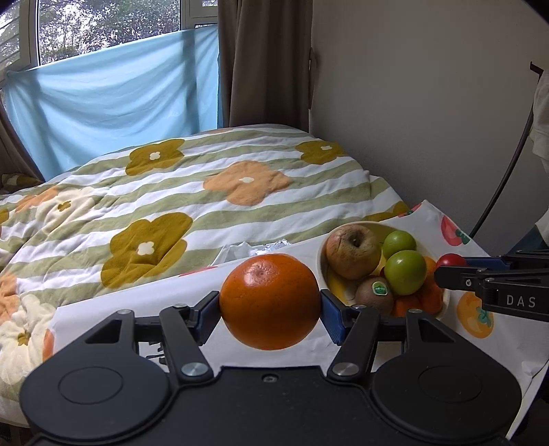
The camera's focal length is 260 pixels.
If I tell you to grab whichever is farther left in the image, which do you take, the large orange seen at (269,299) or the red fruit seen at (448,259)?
the large orange
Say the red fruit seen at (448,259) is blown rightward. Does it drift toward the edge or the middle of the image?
the edge
